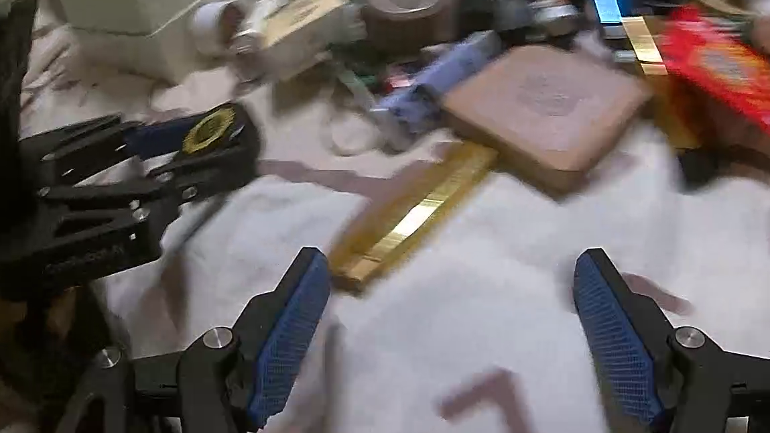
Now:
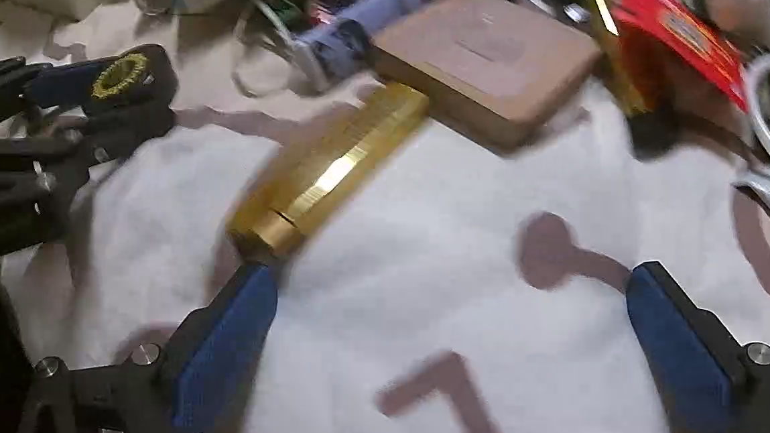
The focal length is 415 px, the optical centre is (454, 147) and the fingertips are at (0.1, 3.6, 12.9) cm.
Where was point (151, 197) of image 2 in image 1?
[257, 246]
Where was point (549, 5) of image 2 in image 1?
[603, 47]
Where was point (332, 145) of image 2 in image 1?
[410, 197]
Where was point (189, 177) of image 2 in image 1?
[287, 228]
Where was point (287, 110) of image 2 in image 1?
[373, 169]
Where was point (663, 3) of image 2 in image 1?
[705, 39]
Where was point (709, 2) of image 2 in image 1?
[756, 27]
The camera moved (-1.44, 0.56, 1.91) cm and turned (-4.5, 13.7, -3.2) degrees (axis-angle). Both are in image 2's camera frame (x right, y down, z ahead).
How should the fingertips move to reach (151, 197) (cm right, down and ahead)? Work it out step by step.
Same point in image 1: (257, 246)
Lens distortion: too large to triangulate
Depth ≈ 11.4 cm
Right of the camera ≈ -10.5 cm
Down from the camera ≈ 1.7 cm
Offset = (right, down, depth) - fingertips = (-10.5, 1.7, 11.4) - (0.1, 3.6, 12.9) = (-10.6, -1.9, -1.5) cm
If I closed now, would that point be between the fingertips? no
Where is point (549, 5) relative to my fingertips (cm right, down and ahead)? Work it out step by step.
Same point in image 1: (603, 47)
Lens distortion: too large to triangulate
Depth ≈ 19.8 cm
Right of the camera ≈ 4.8 cm
Down from the camera ≈ -7.2 cm
Offset = (right, down, depth) - fingertips = (4.8, -7.2, 19.8) - (0.1, 3.6, 12.9) = (4.7, -10.8, 6.9) cm
If I closed now, would that point be between the fingertips? no
